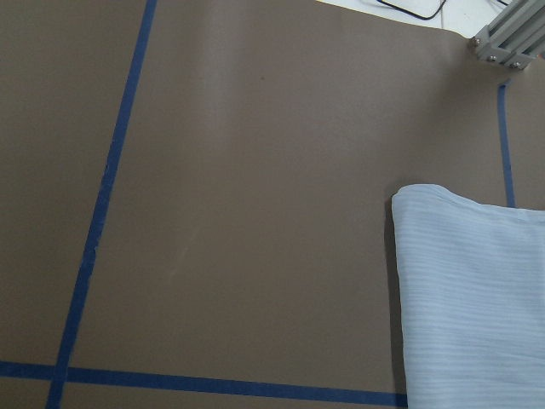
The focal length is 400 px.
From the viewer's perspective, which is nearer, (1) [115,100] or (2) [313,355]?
(2) [313,355]

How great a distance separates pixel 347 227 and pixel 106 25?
297 mm

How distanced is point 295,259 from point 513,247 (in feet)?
0.76

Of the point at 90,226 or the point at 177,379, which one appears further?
the point at 90,226

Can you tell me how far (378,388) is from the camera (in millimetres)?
325

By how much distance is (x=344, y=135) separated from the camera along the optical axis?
396 millimetres

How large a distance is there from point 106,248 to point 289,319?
158 millimetres

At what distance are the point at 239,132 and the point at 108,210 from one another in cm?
13.5

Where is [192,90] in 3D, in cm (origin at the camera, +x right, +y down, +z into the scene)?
(-7.6, -11.0, 37.4)

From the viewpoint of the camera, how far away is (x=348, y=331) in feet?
1.10

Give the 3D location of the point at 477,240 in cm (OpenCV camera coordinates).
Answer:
(20.2, 3.4, 39.2)

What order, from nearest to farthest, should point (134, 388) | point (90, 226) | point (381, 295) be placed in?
point (134, 388) < point (90, 226) < point (381, 295)

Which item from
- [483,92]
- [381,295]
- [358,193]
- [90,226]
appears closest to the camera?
[90,226]

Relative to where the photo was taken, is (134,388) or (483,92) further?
(483,92)

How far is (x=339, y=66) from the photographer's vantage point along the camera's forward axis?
1.385 ft

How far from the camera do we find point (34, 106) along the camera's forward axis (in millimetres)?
335

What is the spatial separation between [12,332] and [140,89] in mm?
223

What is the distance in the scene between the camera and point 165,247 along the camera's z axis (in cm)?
32.4

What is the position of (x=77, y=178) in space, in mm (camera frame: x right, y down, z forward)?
(-161, -23, 326)

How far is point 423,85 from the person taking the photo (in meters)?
0.44

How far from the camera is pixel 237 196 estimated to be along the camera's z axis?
35.1 cm

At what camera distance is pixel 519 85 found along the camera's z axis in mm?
470

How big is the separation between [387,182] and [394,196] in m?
0.01
